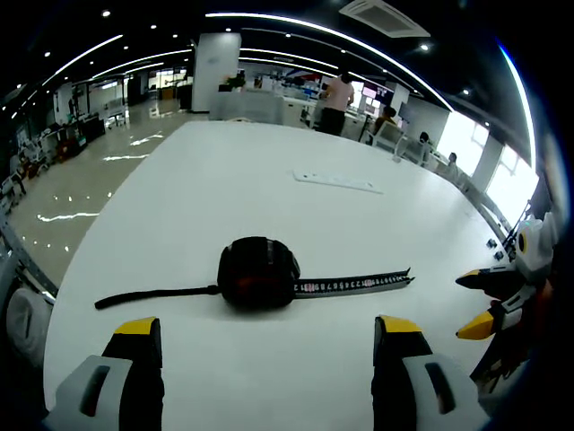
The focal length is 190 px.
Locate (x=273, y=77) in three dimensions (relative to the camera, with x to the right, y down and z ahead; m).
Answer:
(-0.067, -4.437, 4.365)

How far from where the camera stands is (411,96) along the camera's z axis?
3968mm

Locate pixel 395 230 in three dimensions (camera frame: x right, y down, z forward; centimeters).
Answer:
(28.8, 0.7, 39.2)

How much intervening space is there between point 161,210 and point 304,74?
20.685 feet

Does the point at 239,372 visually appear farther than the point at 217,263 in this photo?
No

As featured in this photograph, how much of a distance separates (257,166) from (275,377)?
1.495 ft

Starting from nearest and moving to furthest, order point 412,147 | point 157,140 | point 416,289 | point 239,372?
point 239,372 < point 416,289 < point 157,140 < point 412,147

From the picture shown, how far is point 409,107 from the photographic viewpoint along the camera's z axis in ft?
12.573

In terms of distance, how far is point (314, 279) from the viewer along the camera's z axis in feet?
0.818

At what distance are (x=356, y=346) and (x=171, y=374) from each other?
0.730 ft

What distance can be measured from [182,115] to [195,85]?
906 millimetres

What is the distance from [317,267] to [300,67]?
6.414m

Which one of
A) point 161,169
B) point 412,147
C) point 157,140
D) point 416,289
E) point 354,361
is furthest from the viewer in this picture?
point 412,147

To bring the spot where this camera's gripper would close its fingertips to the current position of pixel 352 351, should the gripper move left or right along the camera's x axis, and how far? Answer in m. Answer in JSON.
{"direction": "right", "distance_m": 0.092}

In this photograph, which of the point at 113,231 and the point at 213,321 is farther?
the point at 113,231

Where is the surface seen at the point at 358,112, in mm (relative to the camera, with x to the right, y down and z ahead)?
(1892, -2641, 3508)

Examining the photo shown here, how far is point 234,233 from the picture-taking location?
29.7cm

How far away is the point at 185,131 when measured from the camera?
63.3 cm

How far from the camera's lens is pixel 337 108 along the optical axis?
8.197 feet

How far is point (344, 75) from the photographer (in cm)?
213.2

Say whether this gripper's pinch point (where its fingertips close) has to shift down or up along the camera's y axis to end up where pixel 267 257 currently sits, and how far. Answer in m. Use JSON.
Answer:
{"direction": "up", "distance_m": 0.030}

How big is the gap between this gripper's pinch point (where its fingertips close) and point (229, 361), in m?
0.112

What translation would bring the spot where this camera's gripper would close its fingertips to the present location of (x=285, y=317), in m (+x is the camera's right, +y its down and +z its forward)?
(0.008, 0.051, 0.098)

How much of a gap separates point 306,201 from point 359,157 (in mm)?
520

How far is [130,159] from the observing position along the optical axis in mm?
1926

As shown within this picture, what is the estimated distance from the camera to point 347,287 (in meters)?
0.249
